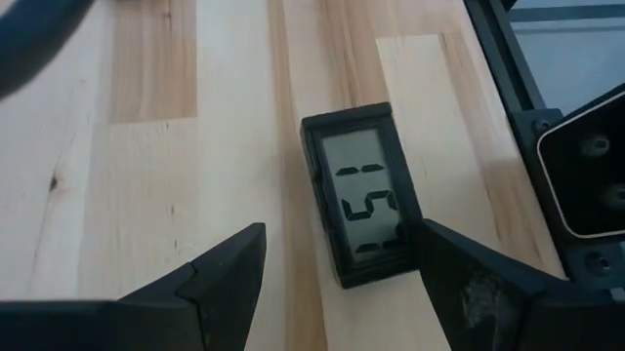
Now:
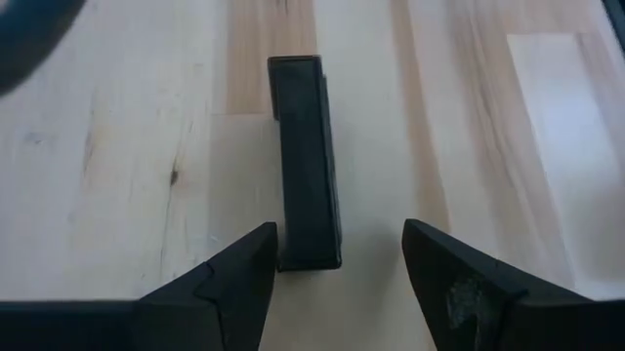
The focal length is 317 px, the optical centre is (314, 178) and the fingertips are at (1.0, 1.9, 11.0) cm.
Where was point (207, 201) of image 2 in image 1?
[84, 205]
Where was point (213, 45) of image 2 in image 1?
[99, 62]
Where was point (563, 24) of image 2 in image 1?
[428, 25]
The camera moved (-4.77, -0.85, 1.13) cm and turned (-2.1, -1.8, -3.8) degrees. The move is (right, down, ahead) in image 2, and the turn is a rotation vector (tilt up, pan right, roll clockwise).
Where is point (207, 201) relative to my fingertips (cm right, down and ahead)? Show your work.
In image 1: (84, 205)
Lens distortion: small
Without the rotation = (84, 205) rotated by (2.1, 1.8, 3.8) degrees = (98, 178)
Parallax in x = 98 − 207 = -109 px
Pixels from centre = 98 − 314 = -216 px
Depth = (focal length × move right − pixels from centre × move ahead) ÷ parallax = (317 × (-4.77) − (-216) × 1.13) ÷ (-109) = (-1512.09 − (-244.08)) ÷ (-109) = -1268.01 ÷ (-109) = 11.6 cm
Right of the camera = (x − centre x) × depth ÷ focal length = (207 − 314) × 11.6 ÷ 317 = -3.9 cm
Down from the camera = (y − centre y) × depth ÷ focal length = (201 − 178) × 11.6 ÷ 317 = 0.8 cm
From the fingertips = (right, down, depth) − fingertips = (-3.9, 0.8, 11.6) − (1.0, 1.9, 11.0) = (-4.9, -1.1, 0.6) cm
Between the fingers? maybe
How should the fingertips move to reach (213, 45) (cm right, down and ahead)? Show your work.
In image 1: (99, 62)
Lens distortion: small
Without the rotation = (99, 62) rotated by (2.1, 1.8, 3.8) degrees = (119, 37)
Parallax in x = 119 − 213 = -94 px
Pixels from centre = 119 − 314 = -195 px
Depth = (focal length × move right − pixels from centre × move ahead) ÷ parallax = (317 × (-4.77) − (-195) × 1.13) ÷ (-94) = (-1512.09 − (-220.35)) ÷ (-94) = -1291.74 ÷ (-94) = 13.7 cm
Right of the camera = (x − centre x) × depth ÷ focal length = (213 − 314) × 13.7 ÷ 317 = -4.4 cm
Down from the camera = (y − centre y) × depth ÷ focal length = (45 − 178) × 13.7 ÷ 317 = -5.7 cm
From the fingertips = (right, down, depth) − fingertips = (-4.4, -5.7, 13.7) − (1.0, 1.9, 11.0) = (-5.4, -7.6, 2.7) cm
Between the fingers? no
